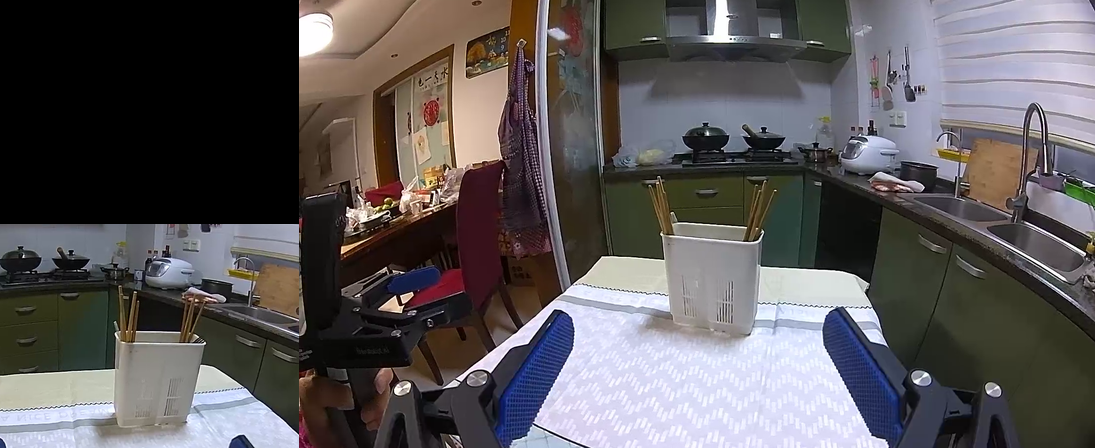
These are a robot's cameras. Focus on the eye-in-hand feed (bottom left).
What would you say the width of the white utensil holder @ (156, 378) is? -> About 14.1 centimeters across.
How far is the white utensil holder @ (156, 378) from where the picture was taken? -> Depth: 43.2 centimeters.
